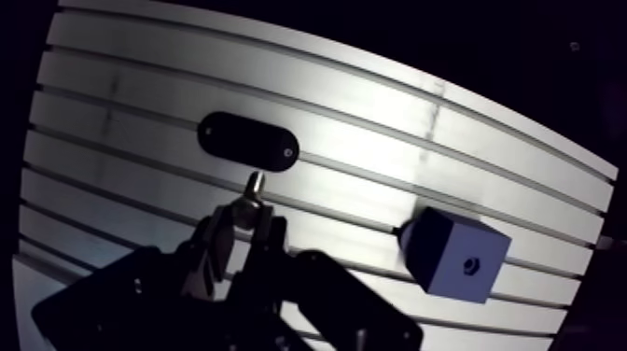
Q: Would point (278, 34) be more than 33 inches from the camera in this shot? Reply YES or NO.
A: NO
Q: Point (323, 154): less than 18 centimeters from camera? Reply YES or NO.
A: NO
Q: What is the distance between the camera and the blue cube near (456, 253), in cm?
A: 31.4 centimeters
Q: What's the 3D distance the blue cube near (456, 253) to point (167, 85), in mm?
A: 335 millimeters
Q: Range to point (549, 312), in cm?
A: 41.6 centimeters
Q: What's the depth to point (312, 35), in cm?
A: 34.3 centimeters
